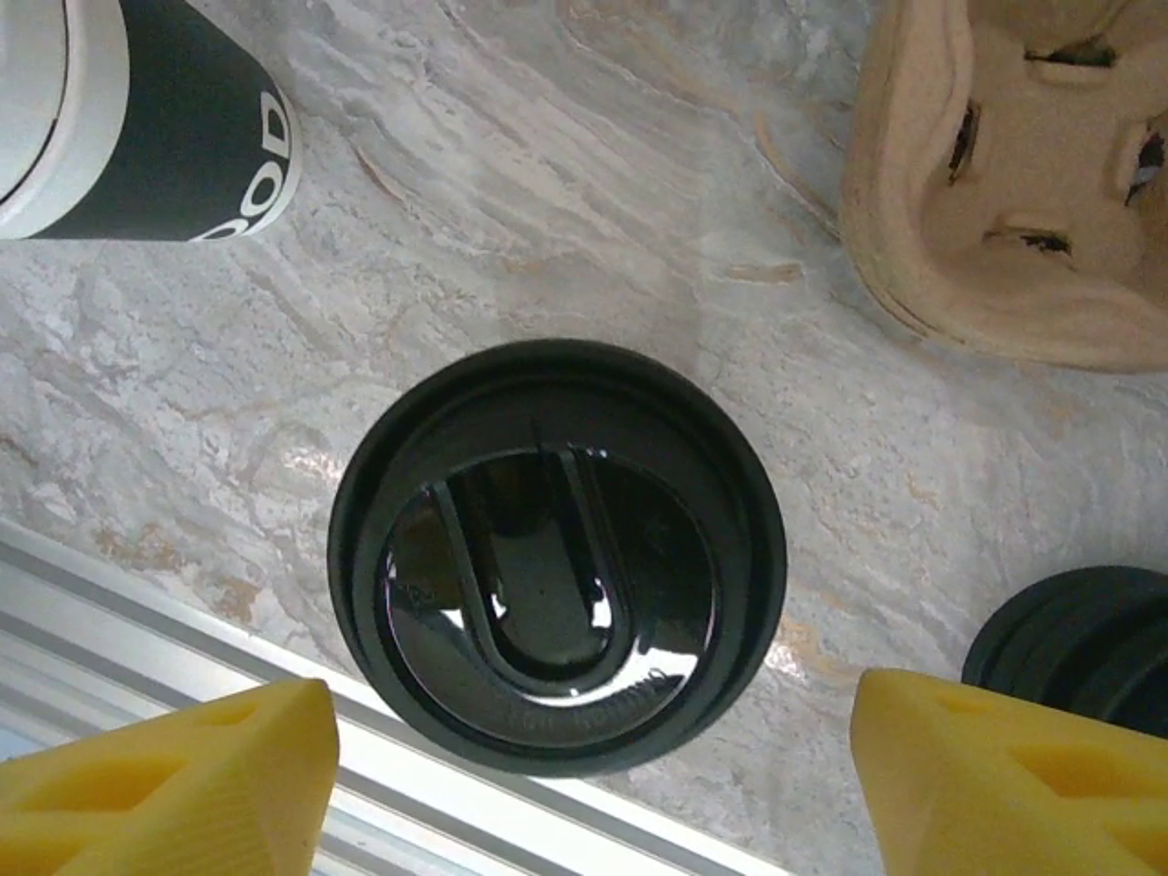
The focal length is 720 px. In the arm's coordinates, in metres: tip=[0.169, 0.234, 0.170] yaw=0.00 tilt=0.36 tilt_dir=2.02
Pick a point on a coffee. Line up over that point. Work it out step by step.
Coffee: pixel (557, 557)
Spot straight below the gripper: (621, 622)
Gap right in the image ≈ -0.011 m
Gap up in the image ≈ 0.012 m
Image right, in the arm's axes = (cos(yaw), sin(yaw)) = (cos(0.00), sin(0.00)) = (1.000, 0.000)
Image up, in the arm's axes = (-sin(yaw), cos(yaw)) = (0.000, 1.000)
Move = gap right · image right + gap up · image up = -0.011 · (1.000, 0.000) + 0.012 · (0.000, 1.000) = (-0.011, 0.012) m
Target = tip + move = (0.169, 0.234) + (-0.011, 0.012) = (0.158, 0.246) m
Distance to move = √((-0.011)² + 0.012²) = 0.016 m
Lined up before moving (within 0.02 m)? 0.016 < 0.02, so yes
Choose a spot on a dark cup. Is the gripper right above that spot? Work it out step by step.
Dark cup: pixel (174, 128)
Spot straight below the gripper: (621, 622)
Gap right in the image ≈ -0.115 m
Gap up in the image ≈ 0.104 m
Image right, in the arm's axes = (cos(yaw), sin(yaw)) = (cos(0.00), sin(0.00)) = (1.000, 0.000)
Image up, in the arm's axes = (-sin(yaw), cos(yaw)) = (0.000, 1.000)
Move = gap right · image right + gap up · image up = -0.115 · (1.000, 0.000) + 0.104 · (0.000, 1.000) = (-0.115, 0.104) m
Target = tip + move = (0.169, 0.234) + (-0.115, 0.104) = (0.054, 0.338) m
Distance to move = √((-0.115)² + 0.104²) = 0.155 m
Lined up (within 0.02 m)? 0.155 ≥ 0.02, so no
